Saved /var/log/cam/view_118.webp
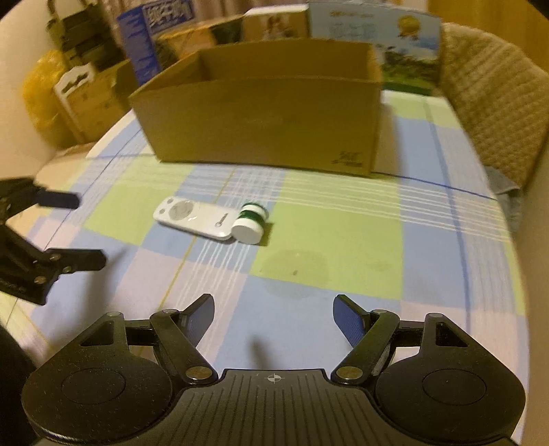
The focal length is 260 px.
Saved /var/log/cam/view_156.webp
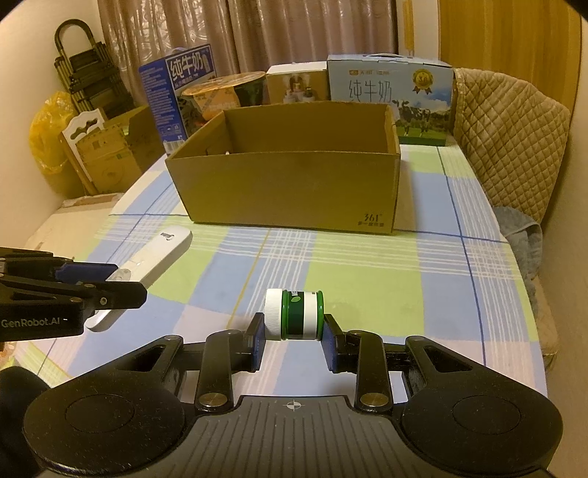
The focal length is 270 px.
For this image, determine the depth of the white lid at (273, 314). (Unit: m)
0.129
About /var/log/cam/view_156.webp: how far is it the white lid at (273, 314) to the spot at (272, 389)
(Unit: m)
0.161
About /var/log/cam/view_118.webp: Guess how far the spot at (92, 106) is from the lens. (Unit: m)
0.935
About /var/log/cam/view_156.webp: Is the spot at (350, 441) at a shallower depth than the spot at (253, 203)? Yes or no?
yes
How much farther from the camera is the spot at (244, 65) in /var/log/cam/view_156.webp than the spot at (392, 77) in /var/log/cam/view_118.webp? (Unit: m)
0.802
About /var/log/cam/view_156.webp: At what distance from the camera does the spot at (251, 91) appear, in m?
0.517
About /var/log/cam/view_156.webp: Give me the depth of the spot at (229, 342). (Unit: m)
0.092
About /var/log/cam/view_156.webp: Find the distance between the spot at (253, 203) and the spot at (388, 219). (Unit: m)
0.191
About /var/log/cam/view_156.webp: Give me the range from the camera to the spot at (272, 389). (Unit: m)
0.250
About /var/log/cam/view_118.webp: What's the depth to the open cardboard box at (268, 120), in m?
0.271
